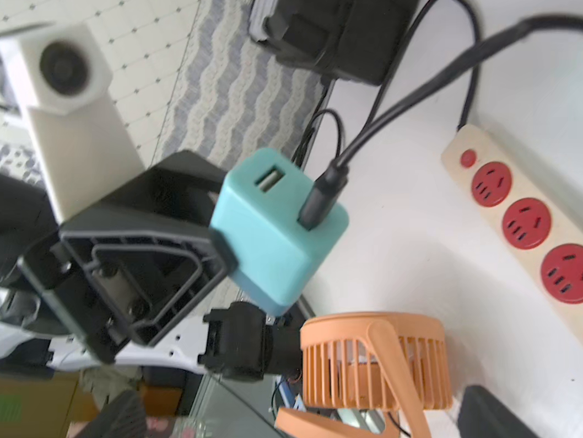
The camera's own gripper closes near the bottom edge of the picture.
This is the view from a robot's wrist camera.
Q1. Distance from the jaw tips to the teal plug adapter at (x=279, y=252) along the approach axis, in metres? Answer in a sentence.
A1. Looking down the gripper's axis, the fingertips are behind the teal plug adapter at (x=279, y=252) by 0.049 m.

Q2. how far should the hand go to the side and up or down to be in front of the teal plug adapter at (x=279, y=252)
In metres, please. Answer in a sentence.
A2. Aiming the tool tip at the teal plug adapter at (x=279, y=252) without moving forward requires 0.008 m to the left and 0.013 m up.

